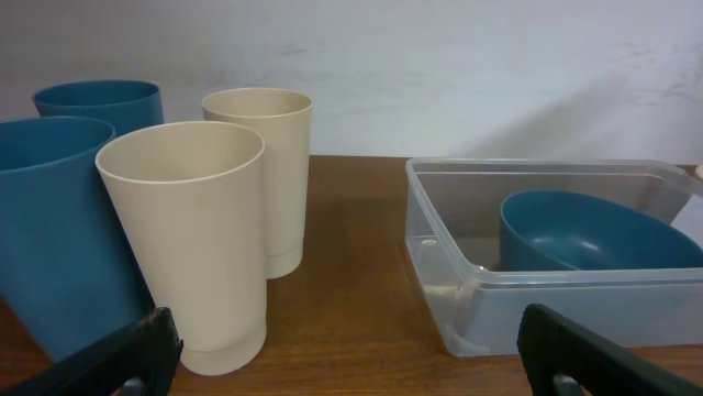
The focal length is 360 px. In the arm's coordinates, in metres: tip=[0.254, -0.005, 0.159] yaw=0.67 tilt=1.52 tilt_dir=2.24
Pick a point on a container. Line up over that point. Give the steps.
Container: pixel (638, 306)
Where the gripper would land: below the image
Offset right in the image ≈ 0.218 m
Offset up in the image ≈ 0.122 m
Image right, in the arm's axes = (cos(yaw), sin(yaw)) = (cos(0.67), sin(0.67)) = (0.784, 0.621)
Image up, in the arm's axes = (-sin(yaw), cos(yaw)) = (-0.621, 0.784)
Move = offset right × image right + offset up × image up = 0.218 × (0.784, 0.621) + 0.122 × (-0.621, 0.784) = (0.095, 0.231) m
Target = tip + move = (0.254, -0.005) + (0.095, 0.231) = (0.349, 0.226) m
Distance to move = √(0.095² + 0.231²) = 0.250 m
Lined up before the move (within 0.02 m)? 0.250 ≥ 0.02, so no
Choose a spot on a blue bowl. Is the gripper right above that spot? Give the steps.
Blue bowl: pixel (567, 230)
Where the gripper would land: below the image
Offset right in the image ≈ 0.255 m
Offset up in the image ≈ 0.271 m
Image right, in the arm's axes = (cos(yaw), sin(yaw)) = (cos(0.67), sin(0.67)) = (0.784, 0.621)
Image up, in the arm's axes = (-sin(yaw), cos(yaw)) = (-0.621, 0.784)
Move = offset right × image right + offset up × image up = 0.255 × (0.784, 0.621) + 0.271 × (-0.621, 0.784) = (0.032, 0.371) m
Target = tip + move = (0.254, -0.005) + (0.032, 0.371) = (0.286, 0.366) m
Distance to move = √(0.032² + 0.371²) = 0.372 m
Lined up (within 0.02 m)? 0.372 ≥ 0.02, so no
